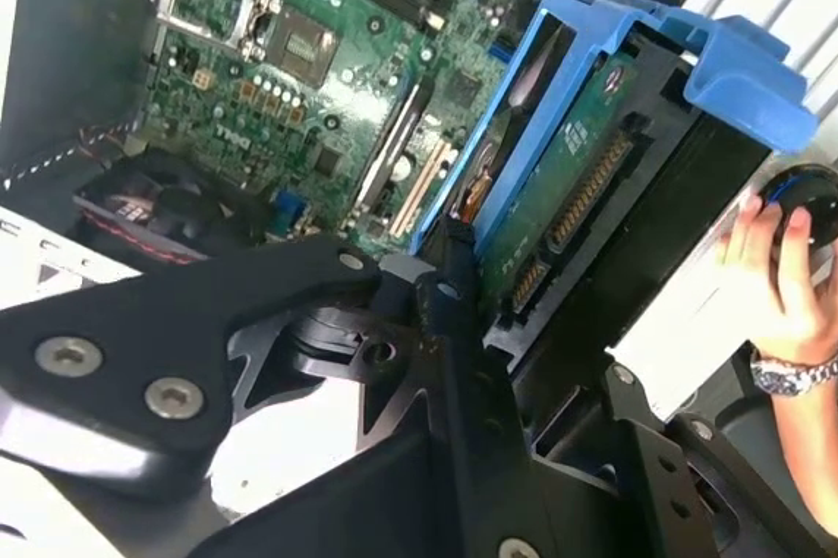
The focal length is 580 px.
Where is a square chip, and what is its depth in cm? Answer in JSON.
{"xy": [303, 46], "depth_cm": 39.6}
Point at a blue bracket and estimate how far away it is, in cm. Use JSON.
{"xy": [740, 82], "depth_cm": 9.4}
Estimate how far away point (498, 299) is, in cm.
12.7
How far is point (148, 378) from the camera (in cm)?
6.8
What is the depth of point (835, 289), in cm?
44.6
